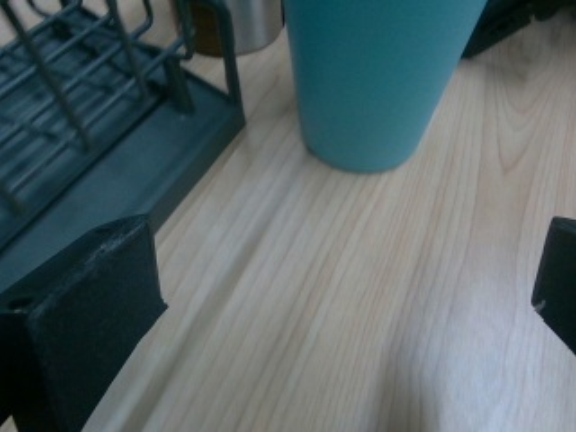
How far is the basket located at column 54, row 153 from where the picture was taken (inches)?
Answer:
5.6 in
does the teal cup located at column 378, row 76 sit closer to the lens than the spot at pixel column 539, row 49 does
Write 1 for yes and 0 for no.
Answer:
1
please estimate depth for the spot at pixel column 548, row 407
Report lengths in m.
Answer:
0.122 m
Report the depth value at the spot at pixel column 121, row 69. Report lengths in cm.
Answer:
17.8 cm
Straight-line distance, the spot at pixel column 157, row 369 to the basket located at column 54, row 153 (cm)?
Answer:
8.4 cm
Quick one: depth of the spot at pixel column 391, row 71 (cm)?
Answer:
12.9 cm
